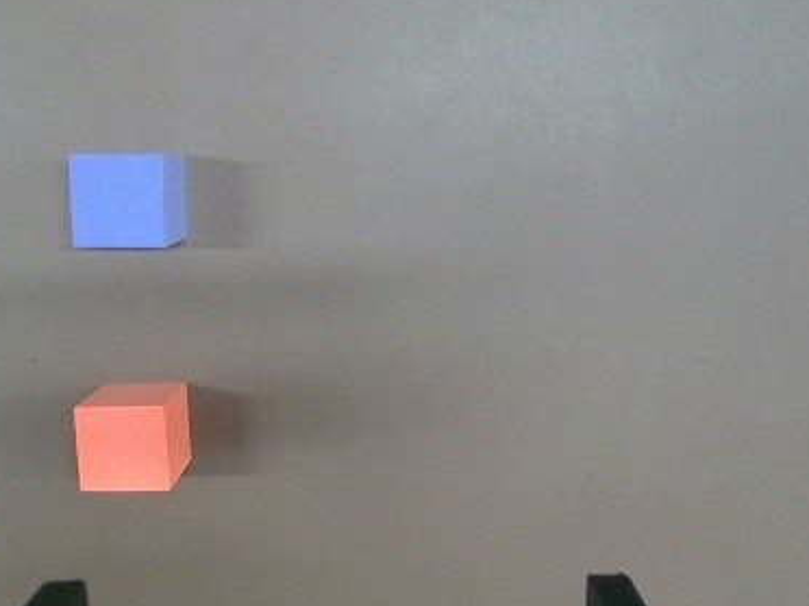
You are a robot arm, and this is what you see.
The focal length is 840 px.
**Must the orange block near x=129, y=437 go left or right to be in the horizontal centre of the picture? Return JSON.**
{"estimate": "right"}

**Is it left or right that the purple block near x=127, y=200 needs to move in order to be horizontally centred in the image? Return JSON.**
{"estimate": "right"}

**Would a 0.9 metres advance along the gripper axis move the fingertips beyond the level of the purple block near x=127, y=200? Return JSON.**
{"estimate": true}

